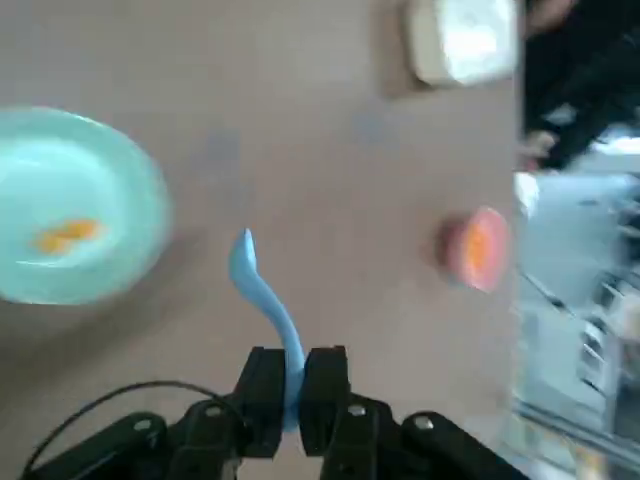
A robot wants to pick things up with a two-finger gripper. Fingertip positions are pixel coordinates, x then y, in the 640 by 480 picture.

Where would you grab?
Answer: [[114, 375], [118, 405]]

